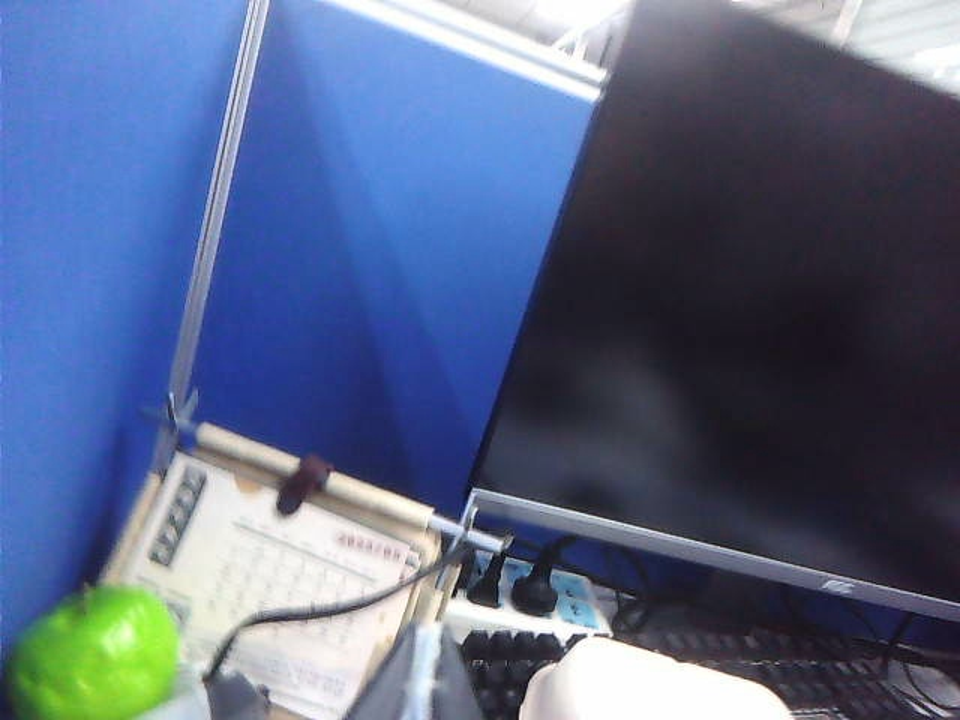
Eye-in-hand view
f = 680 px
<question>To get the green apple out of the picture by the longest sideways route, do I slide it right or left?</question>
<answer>right</answer>
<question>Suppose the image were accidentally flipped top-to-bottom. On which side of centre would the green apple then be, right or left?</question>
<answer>left</answer>
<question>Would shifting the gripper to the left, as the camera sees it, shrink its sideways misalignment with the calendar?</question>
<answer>yes</answer>
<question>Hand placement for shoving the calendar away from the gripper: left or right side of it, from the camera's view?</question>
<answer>right</answer>
